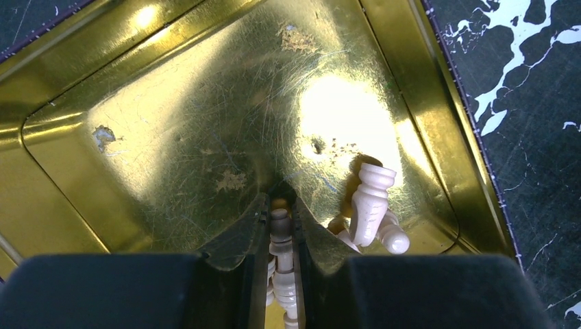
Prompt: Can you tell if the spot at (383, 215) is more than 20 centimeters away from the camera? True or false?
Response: false

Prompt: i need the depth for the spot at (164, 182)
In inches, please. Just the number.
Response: 5.8

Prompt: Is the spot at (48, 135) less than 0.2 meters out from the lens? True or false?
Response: true

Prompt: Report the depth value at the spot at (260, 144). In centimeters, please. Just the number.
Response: 14.3

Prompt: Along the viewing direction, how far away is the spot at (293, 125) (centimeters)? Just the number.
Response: 14.1

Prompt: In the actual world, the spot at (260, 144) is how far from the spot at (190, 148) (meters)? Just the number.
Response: 0.034

